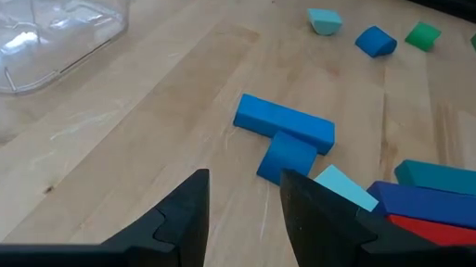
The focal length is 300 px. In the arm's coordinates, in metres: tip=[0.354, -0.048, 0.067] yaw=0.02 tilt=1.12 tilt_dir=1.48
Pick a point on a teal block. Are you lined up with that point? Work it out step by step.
Teal block: at (333, 180)
Going straight down, the gripper lands at: (203, 261)
Error right in the image ≈ 0.078 m
Error up in the image ≈ 0.047 m
Image right, in the arm's axes = (cos(yaw), sin(yaw)) = (cos(0.02), sin(0.02)) = (1.000, 0.020)
Image up, in the arm's axes = (-sin(yaw), cos(yaw)) = (-0.020, 1.000)
Move = error right · image right + error up · image up = 0.078 · (1.000, 0.020) + 0.047 · (-0.020, 1.000) = (0.077, 0.049) m
Target = tip + move = (0.354, -0.048) + (0.077, 0.049) = (0.431, 0.001) m
Length of the move = √(0.077² + 0.049²) = 0.091 m
Lined up (within 0.02 m)? 0.091 ≥ 0.02, so no
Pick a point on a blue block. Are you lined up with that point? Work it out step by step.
Blue block: at (263, 117)
Going straight down, the gripper lands at: (203, 261)
Error right in the image ≈ 0.038 m
Error up in the image ≈ 0.101 m
Image right, in the arm's axes = (cos(yaw), sin(yaw)) = (cos(0.02), sin(0.02)) = (1.000, 0.020)
Image up, in the arm's axes = (-sin(yaw), cos(yaw)) = (-0.020, 1.000)
Move = error right · image right + error up · image up = 0.038 · (1.000, 0.020) + 0.101 · (-0.020, 1.000) = (0.036, 0.102) m
Target = tip + move = (0.354, -0.048) + (0.036, 0.102) = (0.390, 0.054) m
Length of the move = √(0.036² + 0.102²) = 0.108 m
Lined up (within 0.02 m)? 0.108 ≥ 0.02, so no
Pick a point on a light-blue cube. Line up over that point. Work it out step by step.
Light-blue cube: at (325, 19)
Going straight down, the gripper lands at: (203, 261)
Error right in the image ≈ 0.131 m
Error up in the image ≈ 0.275 m
Image right, in the arm's axes = (cos(yaw), sin(yaw)) = (cos(0.02), sin(0.02)) = (1.000, 0.020)
Image up, in the arm's axes = (-sin(yaw), cos(yaw)) = (-0.020, 1.000)
Move = error right · image right + error up · image up = 0.131 · (1.000, 0.020) + 0.275 · (-0.020, 1.000) = (0.126, 0.278) m
Target = tip + move = (0.354, -0.048) + (0.126, 0.278) = (0.480, 0.230) m
Length of the move = √(0.126² + 0.278²) = 0.305 m
Lined up to begin with (within 0.02 m)? 0.305 ≥ 0.02, so no
